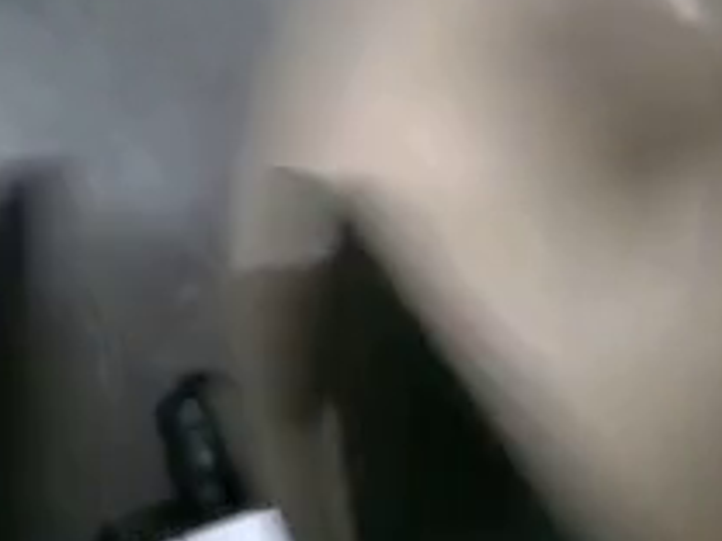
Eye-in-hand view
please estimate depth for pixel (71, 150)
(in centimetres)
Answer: 67.7
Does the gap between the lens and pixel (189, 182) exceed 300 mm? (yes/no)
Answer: yes
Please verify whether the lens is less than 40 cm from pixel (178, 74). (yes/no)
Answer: no
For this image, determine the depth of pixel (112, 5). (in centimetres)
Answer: 68.0
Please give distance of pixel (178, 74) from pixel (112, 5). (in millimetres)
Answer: 59
